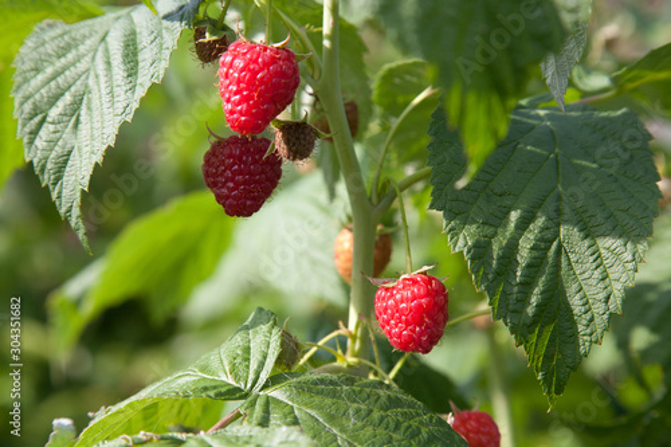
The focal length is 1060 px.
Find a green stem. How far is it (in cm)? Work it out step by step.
Location: (393, 134)
Edges: (371, 193), (427, 87)
Apparent size = √((427 − 371)² + (193 − 87)²) = 120 px
Real size ≈ 3.1 cm
Distance from the camera = focal length × real size / apparent size = 1060 × 3.1 / 120 = 27.4 cm
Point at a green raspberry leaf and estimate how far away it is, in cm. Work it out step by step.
Location: (552, 224)
Edges: (549, 109), (552, 402)
Apparent size = √((552 − 549)² + (402 − 109)²) = 293 px
Real size ≈ 7.1 cm
Distance from the camera = focal length × real size / apparent size = 1060 × 7.1 / 293 = 25.7 cm
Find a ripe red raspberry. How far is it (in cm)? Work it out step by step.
Location: (256, 85)
Edges: (240, 133), (267, 46)
Apparent size = √((267 − 240)² + (133 − 46)²) = 91 px
Real size ≈ 2.2 cm
Distance from the camera = focal length × real size / apparent size = 1060 × 2.2 / 91 = 25.6 cm
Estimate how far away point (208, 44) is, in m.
0.26
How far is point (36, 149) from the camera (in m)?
0.26
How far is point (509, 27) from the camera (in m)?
0.21
